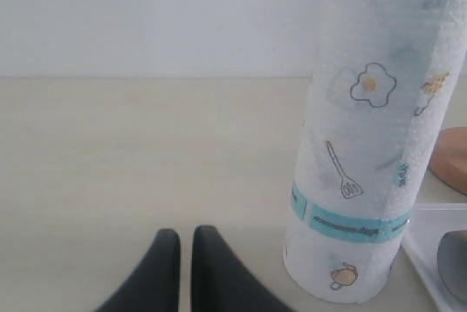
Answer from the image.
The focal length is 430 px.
Measure the gap from the fingertips to the paper towel roll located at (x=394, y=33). A rough figure will do. Write numbers in words.
Seventeen centimetres.
